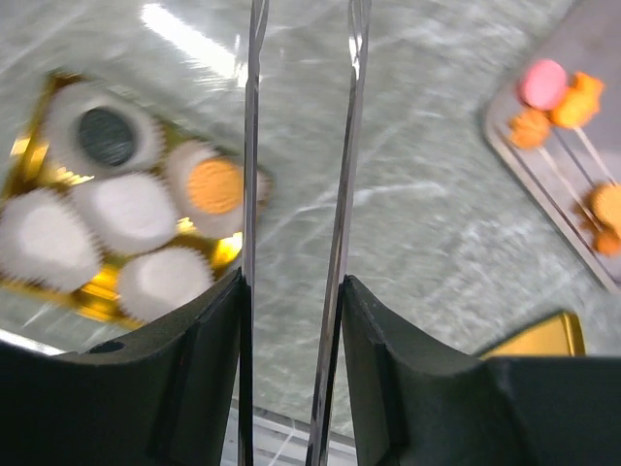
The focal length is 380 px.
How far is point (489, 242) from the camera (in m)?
0.429
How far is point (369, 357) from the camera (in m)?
0.082
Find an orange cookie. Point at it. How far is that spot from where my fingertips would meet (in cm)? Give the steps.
Where the fingertips would meet: pixel (294, 280), depth ≈ 14.9 cm
Orange cookie: pixel (214, 186), depth ≈ 32.6 cm
Forward = object depth - fingertip depth = 32.6 - 14.9 = 17.7 cm
Right of the fingertips ≈ -7.5 cm
Down from the fingertips ≈ -5.9 cm
Distance = √(forward² + right² + down²) = √(17.7² + (-7.5)² + (-5.9)²) = 20.1 cm
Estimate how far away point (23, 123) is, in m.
0.295
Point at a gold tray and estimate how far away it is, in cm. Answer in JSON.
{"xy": [93, 301], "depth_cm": 32.1}
